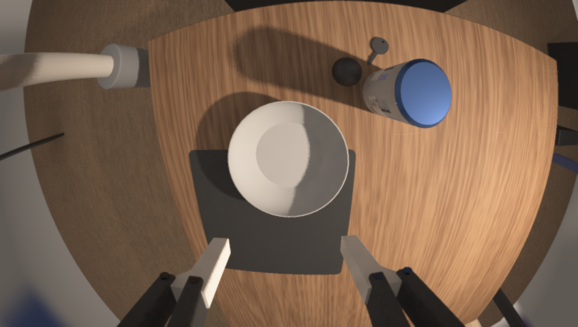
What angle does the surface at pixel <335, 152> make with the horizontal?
42 deg
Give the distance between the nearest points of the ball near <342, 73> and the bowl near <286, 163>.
4.6 cm
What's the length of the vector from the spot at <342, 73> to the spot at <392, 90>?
8.6 cm
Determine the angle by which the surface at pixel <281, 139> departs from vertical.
90 deg
